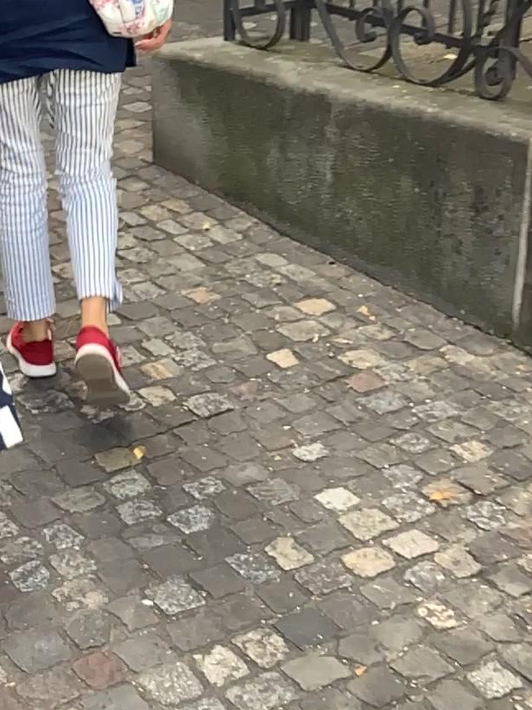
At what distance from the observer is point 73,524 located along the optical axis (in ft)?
8.96

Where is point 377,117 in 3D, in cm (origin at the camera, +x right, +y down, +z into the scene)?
(31, -66, 384)

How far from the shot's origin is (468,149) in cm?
360

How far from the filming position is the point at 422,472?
2992 millimetres

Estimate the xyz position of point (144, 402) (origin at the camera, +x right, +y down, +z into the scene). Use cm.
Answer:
(-28, 11, 321)

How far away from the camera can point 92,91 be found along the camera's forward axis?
120 inches

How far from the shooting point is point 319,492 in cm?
290

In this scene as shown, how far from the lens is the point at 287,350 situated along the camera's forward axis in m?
3.50

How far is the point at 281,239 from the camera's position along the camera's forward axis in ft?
13.5

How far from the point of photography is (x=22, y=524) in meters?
2.71

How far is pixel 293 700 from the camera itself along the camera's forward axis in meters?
2.29

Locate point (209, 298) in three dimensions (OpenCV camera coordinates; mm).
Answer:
(-154, -153, 3739)
